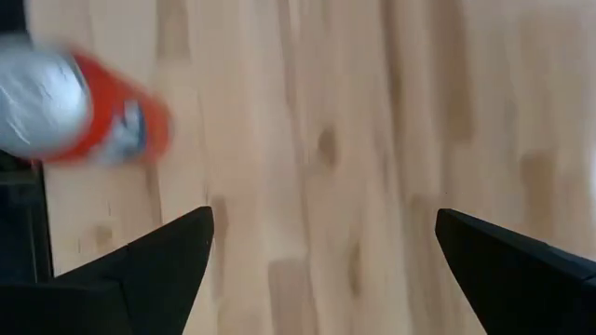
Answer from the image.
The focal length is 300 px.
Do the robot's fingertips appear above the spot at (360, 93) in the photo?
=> no
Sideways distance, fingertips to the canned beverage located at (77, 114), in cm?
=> left 12.5
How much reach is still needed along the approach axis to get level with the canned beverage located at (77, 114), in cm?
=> 5.5
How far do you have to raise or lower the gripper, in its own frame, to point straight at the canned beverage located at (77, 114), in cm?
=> up 2.7
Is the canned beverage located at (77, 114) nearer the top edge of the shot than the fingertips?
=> yes
